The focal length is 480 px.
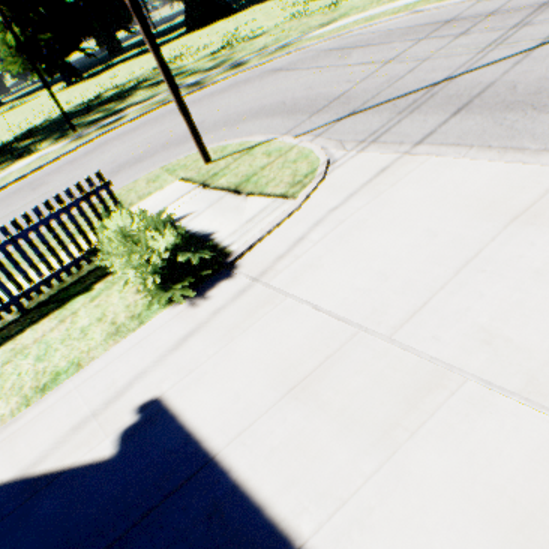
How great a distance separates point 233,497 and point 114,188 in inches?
425

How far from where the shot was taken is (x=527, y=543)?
2.51 metres

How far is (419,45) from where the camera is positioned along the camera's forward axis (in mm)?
13226

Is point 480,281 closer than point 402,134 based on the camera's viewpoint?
Yes

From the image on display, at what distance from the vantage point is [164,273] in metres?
6.65

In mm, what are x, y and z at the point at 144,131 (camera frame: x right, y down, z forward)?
(-4375, -4713, 17806)

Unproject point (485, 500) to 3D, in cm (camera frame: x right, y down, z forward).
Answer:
(136, 145, 282)

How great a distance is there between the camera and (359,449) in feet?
11.5

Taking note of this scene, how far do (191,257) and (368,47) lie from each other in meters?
11.5

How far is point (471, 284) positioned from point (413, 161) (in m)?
3.35

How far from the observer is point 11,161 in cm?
2414

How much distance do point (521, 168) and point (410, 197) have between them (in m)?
1.37

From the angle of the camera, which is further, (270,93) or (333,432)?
(270,93)

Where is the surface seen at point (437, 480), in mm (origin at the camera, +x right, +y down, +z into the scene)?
(1121, 1418, 3054)

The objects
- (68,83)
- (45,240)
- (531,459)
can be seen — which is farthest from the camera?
(68,83)

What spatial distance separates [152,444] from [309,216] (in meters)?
4.02

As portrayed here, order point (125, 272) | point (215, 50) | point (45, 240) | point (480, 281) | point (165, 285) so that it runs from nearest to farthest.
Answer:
1. point (480, 281)
2. point (165, 285)
3. point (125, 272)
4. point (45, 240)
5. point (215, 50)

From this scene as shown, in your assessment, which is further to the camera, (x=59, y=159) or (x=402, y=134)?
(x=59, y=159)

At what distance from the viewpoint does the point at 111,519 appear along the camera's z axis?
12.7 ft

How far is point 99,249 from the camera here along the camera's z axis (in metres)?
8.55

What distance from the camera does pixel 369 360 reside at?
4291mm

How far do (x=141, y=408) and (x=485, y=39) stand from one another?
1104 cm

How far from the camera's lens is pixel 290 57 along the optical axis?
1897 centimetres
